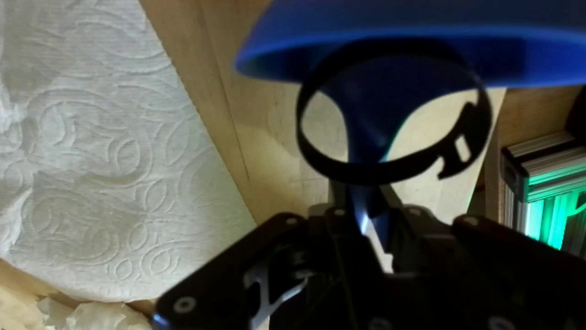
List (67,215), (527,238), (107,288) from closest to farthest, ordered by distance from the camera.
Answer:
(527,238) → (67,215) → (107,288)

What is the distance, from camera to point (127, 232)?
207 mm

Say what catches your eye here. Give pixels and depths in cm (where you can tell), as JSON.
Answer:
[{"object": "black ring", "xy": [361, 173]}, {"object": "paper towel", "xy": [114, 173], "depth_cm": 18.0}]

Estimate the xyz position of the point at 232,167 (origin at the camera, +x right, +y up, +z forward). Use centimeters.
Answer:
(-3.4, 0.0, 18.4)

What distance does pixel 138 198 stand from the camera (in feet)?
0.63

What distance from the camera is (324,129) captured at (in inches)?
6.78

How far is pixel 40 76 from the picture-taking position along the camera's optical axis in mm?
145

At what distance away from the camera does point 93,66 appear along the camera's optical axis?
14.4 cm

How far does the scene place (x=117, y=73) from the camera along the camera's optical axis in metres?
0.15

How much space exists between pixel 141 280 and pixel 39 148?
11.5 cm

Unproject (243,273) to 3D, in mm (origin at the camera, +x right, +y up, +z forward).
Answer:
(-14, -30, 94)

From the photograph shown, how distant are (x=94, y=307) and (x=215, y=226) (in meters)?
0.13

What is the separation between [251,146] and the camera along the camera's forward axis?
0.18m

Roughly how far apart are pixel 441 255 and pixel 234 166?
4.65 inches

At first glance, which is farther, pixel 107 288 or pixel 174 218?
pixel 107 288

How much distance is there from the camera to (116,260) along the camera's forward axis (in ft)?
0.73

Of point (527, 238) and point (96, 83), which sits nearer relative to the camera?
point (527, 238)

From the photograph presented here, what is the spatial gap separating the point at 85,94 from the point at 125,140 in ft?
0.09
